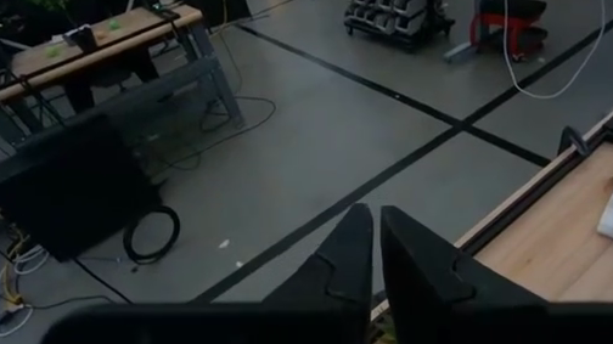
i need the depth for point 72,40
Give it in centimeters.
It's roughly 245.1 centimeters from the lens.

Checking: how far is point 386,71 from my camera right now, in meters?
Estimated at 3.149 meters.

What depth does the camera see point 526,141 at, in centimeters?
210.1 centimeters.

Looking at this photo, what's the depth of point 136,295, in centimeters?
The camera is 200.2 centimeters from point 136,295.

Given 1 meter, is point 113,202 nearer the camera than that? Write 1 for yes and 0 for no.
0

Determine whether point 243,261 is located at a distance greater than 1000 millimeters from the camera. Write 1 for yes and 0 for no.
1

